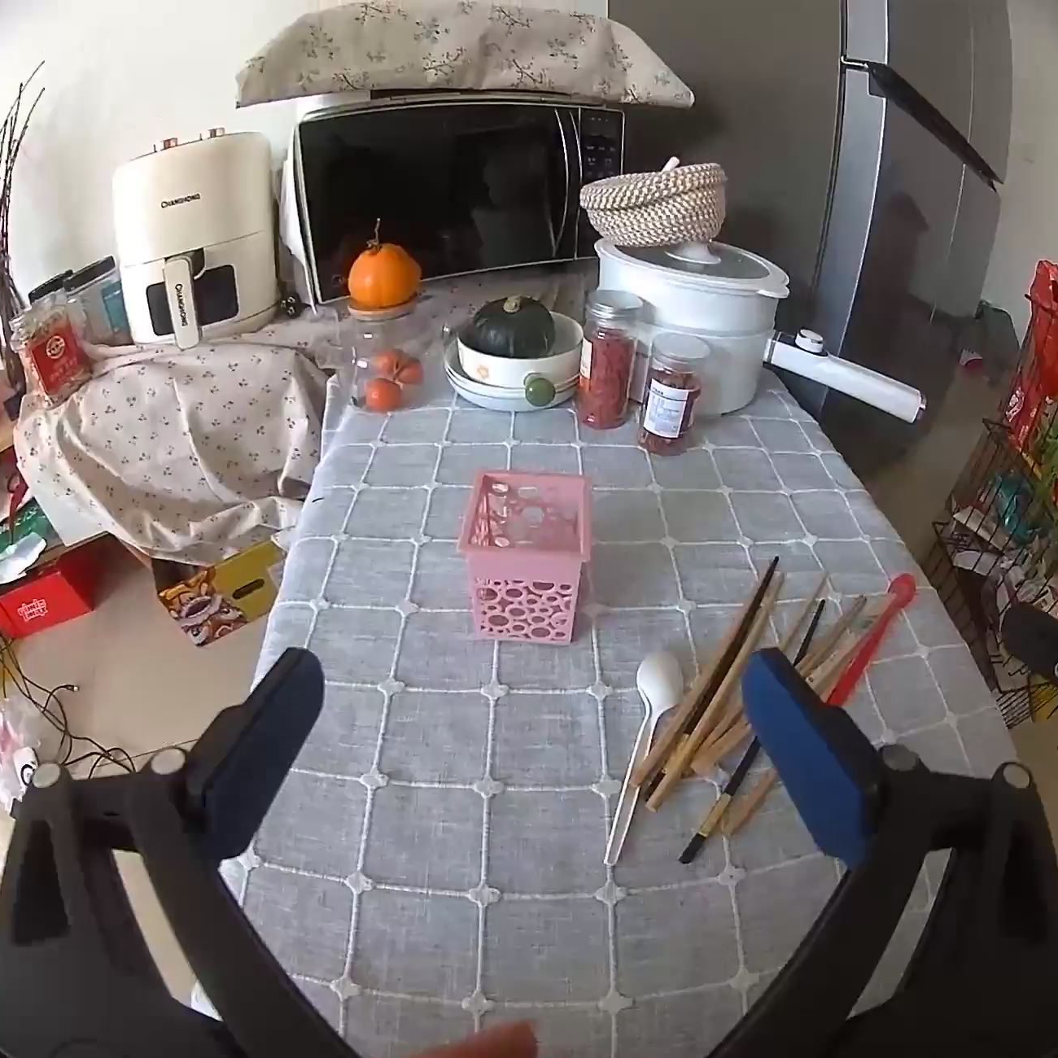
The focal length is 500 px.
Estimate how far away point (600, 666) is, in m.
0.336
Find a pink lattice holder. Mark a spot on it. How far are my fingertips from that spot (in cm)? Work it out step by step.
Where the fingertips would meet: at (529, 642), depth ~ 13.1 cm
Pink lattice holder: at (513, 589), depth ~ 31.4 cm
Ahead = object depth - fingertip depth = 31.4 - 13.1 = 18.3 cm
Right of the fingertips ~ -1.0 cm
Down from the fingertips ~ 1.4 cm
Distance = sqrt(ahead**2 + right**2 + down**2) = sqrt(18.3**2 + (-1.0)**2 + 1.4**2) = 18.4 cm
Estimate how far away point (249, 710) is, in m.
0.076
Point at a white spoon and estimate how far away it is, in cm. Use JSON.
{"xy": [658, 677], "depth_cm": 31.6}
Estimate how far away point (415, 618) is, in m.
0.365
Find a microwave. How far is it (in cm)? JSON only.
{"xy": [473, 181], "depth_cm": 53.5}
